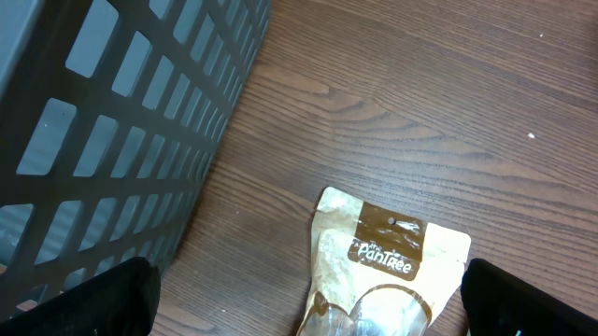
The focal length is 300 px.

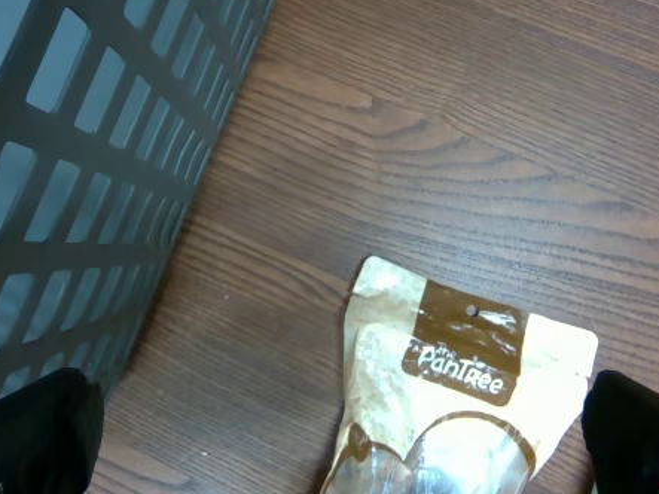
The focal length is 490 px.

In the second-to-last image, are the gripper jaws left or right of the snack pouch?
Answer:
Left.
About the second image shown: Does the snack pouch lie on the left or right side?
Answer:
Right.
